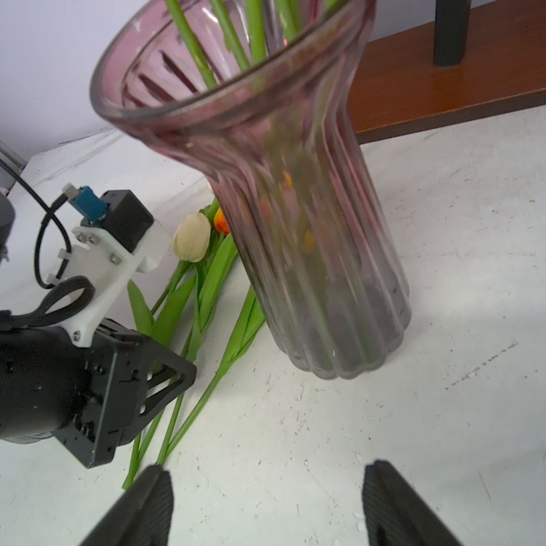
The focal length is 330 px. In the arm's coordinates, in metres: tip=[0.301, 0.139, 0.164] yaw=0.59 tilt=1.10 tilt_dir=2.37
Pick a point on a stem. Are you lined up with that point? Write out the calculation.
Stem: at (231, 40)
Where the gripper would land if lowered vertically: (353, 511)
Error right in the picture ≈ 0.006 m (as if seen from straight overhead; perspective puts the point's pixel left of the landing spot)
Error up in the picture ≈ 0.139 m
Picture right, in the arm's axes = (cos(yaw), sin(yaw)) = (cos(0.59), sin(0.59)) = (0.831, 0.556)
Picture up, in the arm's axes = (-sin(yaw), cos(yaw)) = (-0.556, 0.831)
Move = error right × picture right + error up × picture up = 0.006 × (0.831, 0.556) + 0.139 × (-0.556, 0.831) = (-0.072, 0.119) m
New position = tip + move = (0.301, 0.139) + (-0.072, 0.119) = (0.229, 0.258) m
Distance to move = √((-0.072)² + 0.119²) = 0.139 m
Lined up (within 0.02 m)? 0.139 ≥ 0.02, so no
